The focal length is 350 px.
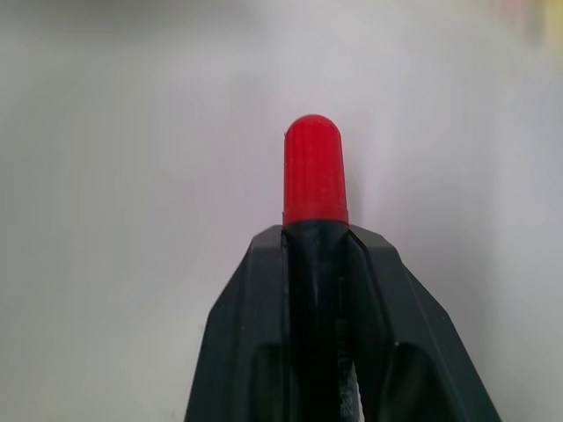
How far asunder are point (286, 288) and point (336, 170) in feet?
0.131

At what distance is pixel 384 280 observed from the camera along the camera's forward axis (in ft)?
0.212

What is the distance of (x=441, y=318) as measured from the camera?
61 millimetres

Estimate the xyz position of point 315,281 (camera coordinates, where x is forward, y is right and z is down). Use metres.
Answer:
(0.075, 0.008, 0.015)

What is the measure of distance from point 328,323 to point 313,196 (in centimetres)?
3.1

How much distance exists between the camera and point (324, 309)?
73 mm

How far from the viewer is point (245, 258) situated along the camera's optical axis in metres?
0.071

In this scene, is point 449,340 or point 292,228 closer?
point 449,340

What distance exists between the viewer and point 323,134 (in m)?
0.095

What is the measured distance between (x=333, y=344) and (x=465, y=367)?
0.080 feet

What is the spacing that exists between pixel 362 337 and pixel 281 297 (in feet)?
0.061

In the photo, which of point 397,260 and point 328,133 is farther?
point 328,133

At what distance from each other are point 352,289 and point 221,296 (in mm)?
27

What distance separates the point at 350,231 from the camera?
0.084m

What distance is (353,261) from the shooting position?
7.5 centimetres

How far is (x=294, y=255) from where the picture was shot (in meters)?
0.080

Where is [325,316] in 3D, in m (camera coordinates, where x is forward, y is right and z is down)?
(0.073, 0.010, 0.022)

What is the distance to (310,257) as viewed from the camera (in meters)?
0.078

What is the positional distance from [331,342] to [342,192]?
0.123 ft

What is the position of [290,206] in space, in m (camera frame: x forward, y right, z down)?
(0.088, 0.003, -0.001)
